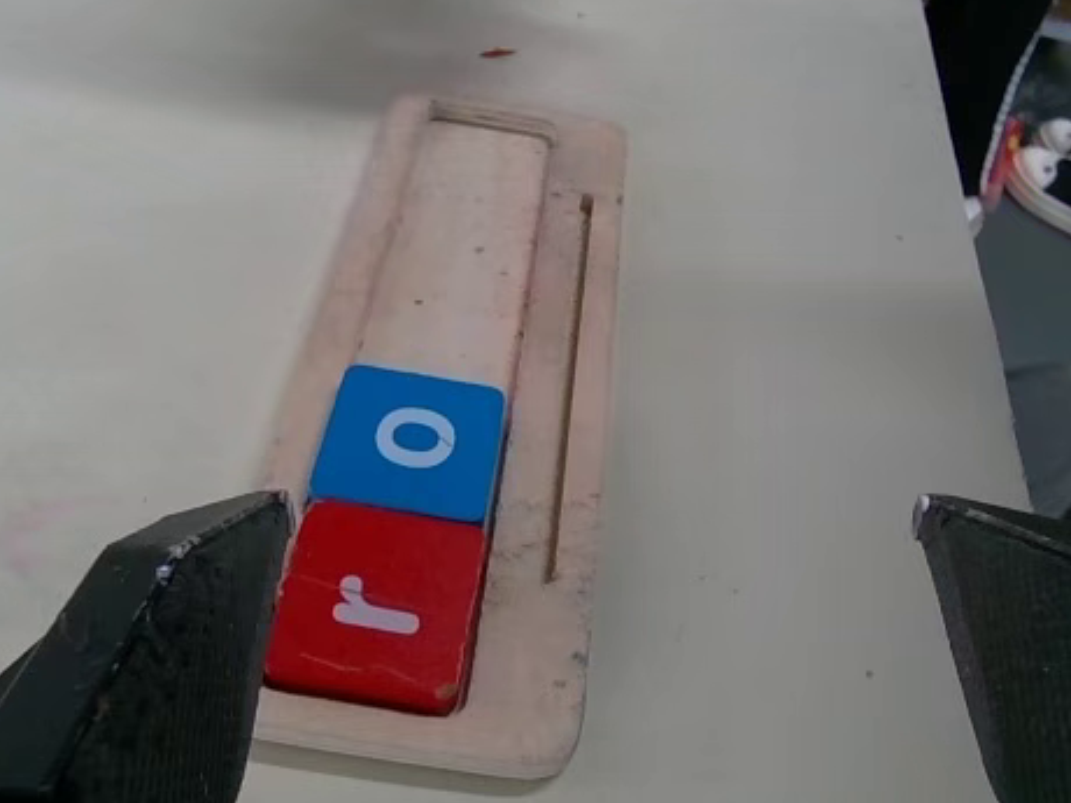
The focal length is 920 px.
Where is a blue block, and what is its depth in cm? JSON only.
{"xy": [410, 443], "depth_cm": 16.7}
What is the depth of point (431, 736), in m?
0.14
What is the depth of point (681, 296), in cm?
21.0
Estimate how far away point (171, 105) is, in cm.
22.9
